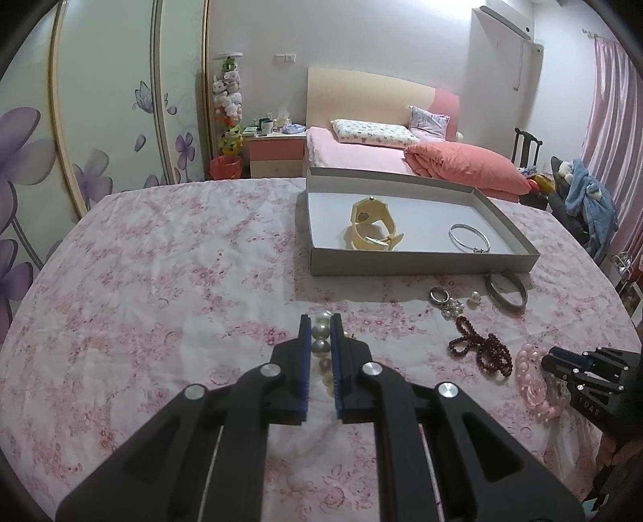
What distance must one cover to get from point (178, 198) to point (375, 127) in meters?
1.830

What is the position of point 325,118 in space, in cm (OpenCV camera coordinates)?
(3.6, -123.3, 186.4)

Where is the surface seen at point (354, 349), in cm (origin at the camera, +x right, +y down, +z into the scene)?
(1.3, 3.4, 9.0)

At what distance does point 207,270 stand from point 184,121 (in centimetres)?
170.9

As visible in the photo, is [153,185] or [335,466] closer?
[335,466]

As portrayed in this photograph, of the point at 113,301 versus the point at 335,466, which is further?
the point at 113,301

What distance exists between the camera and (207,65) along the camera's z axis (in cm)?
139.9

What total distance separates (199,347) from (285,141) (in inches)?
72.87

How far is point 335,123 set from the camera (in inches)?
69.33

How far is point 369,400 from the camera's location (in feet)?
0.218

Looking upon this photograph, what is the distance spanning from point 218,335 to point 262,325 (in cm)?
3.9

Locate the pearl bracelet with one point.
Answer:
(324, 345)

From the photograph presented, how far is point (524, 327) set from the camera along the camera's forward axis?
20.1 centimetres

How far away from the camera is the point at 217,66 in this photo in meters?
1.399

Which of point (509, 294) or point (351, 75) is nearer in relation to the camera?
point (509, 294)

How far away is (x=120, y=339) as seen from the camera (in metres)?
0.161

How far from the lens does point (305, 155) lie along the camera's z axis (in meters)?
1.704

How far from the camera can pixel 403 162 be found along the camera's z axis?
4.774ft
